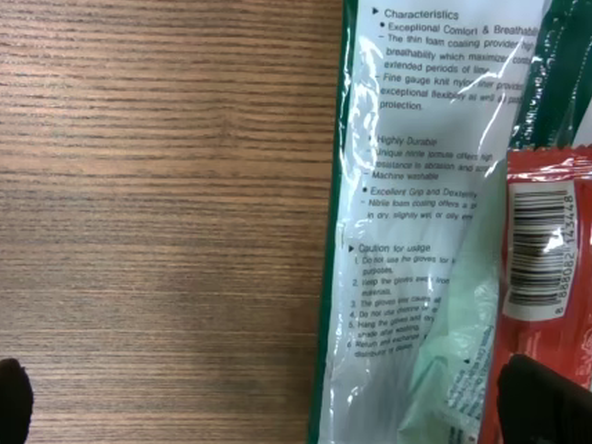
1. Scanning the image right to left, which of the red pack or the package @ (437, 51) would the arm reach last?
the package
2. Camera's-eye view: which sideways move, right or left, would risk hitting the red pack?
right
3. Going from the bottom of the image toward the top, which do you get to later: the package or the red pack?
the package
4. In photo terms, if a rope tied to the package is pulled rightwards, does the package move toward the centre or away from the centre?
away from the centre
